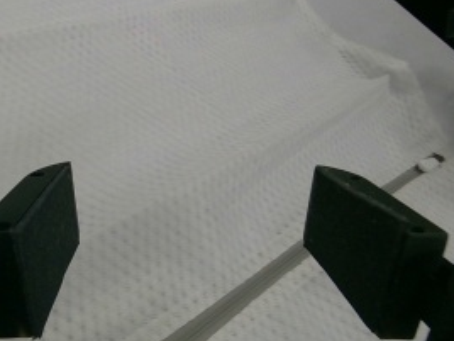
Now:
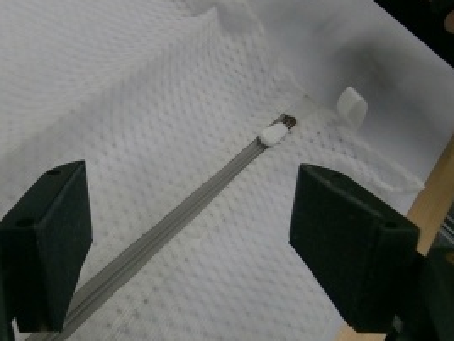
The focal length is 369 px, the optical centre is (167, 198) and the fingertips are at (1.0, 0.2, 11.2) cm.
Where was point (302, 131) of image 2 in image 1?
[449, 166]
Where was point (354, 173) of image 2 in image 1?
out of view
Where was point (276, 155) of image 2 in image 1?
[431, 179]
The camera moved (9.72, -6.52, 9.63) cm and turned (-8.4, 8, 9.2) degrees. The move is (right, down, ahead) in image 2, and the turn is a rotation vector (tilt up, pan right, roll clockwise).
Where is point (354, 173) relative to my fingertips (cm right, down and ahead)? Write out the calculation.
Same point in image 1: out of view, so can't triangulate
Estimated depth: about 22.1 cm
Right of the camera = (x - centre x) * depth / focal length = (354 - 167) * 22.1 / 369 = 11.2 cm
Down from the camera = (y - centre y) * depth / focal length = (173 - 198) * 22.1 / 369 = -1.5 cm
Offset = (right, down, depth) - fingertips = (11.2, -1.5, 22.1) - (1.0, 0.2, 11.2) = (10.2, -1.7, 10.9) cm
Between the fingers? no
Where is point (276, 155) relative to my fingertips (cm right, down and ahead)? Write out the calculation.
Same point in image 1: (431, 179)
Lens distortion: small
Corrected for the turn = (431, 179) rotated by (8.4, -8, -9.2) degrees = (355, 92)
Shift in x = 355 - 276 = 79 px
Pixels from centre = 355 - 167 = 188 px
Depth = (focal length * move right - pixels from centre * move ahead) / shift = (369 * 9.72 - 188 * 9.63) / 79 = (3586.68 - 1810.44) / 79 = 1776.24 / 79 = 22.5 cm
Right of the camera = (x - centre x) * depth / focal length = (276 - 167) * 22.5 / 369 = 6.6 cm
Down from the camera = (y - centre y) * depth / focal length = (155 - 198) * 22.5 / 369 = -2.6 cm
Offset = (right, down, depth) - fingertips = (6.6, -2.6, 22.5) - (1.0, 0.2, 11.2) = (5.6, -2.8, 11.3) cm
Between the fingers? no
